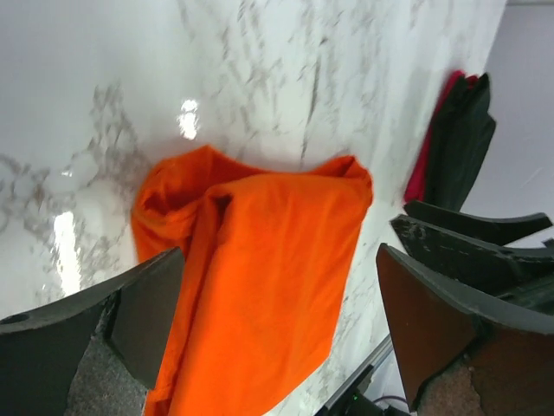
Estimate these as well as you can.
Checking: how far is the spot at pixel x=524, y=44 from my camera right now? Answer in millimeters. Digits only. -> 618
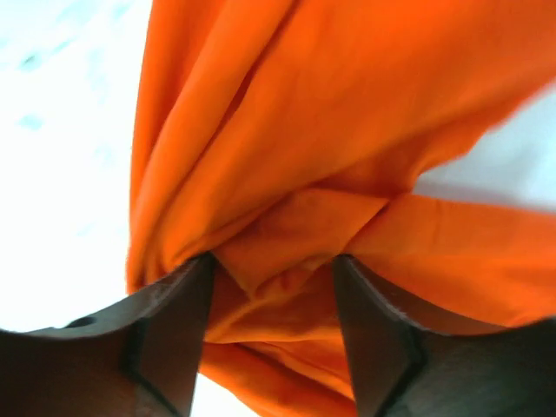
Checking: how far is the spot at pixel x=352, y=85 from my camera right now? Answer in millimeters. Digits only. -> 119
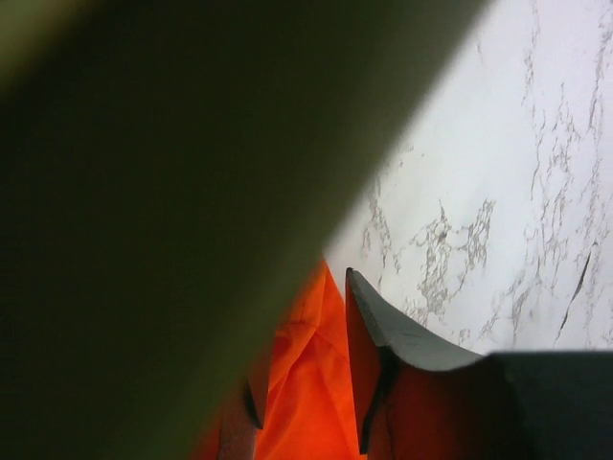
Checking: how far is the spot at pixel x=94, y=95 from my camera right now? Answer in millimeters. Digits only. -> 137
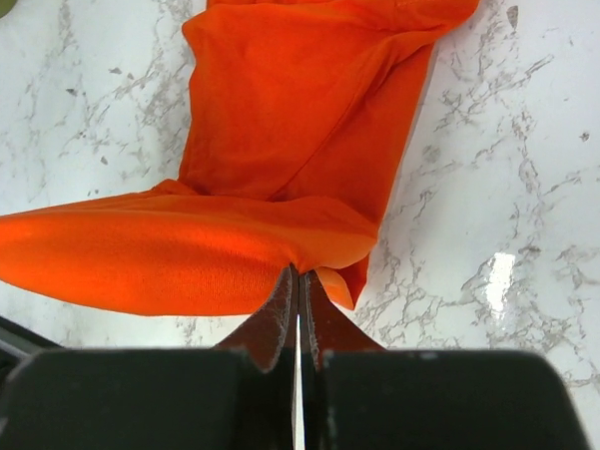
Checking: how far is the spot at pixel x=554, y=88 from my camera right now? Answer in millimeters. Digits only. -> 256
